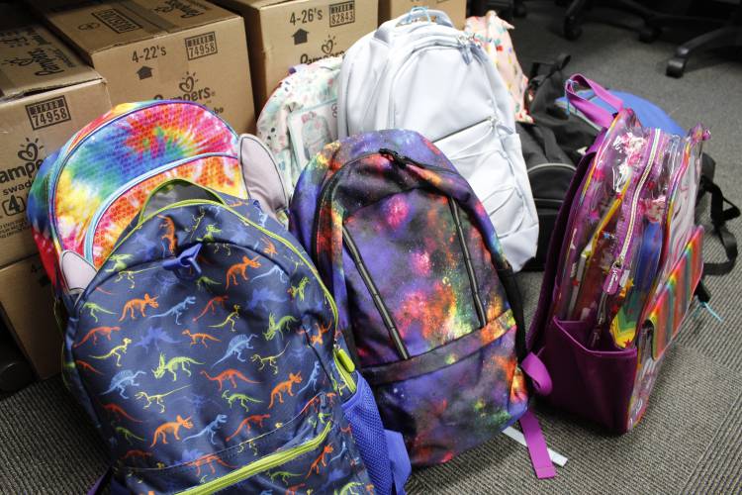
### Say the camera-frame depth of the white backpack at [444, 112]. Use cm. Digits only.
129.0

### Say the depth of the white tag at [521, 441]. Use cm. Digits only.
122.9

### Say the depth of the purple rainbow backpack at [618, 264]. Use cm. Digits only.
107.5

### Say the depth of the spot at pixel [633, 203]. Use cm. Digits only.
106.9

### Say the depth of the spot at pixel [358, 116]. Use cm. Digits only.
126.8

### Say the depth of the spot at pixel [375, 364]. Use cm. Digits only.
111.5

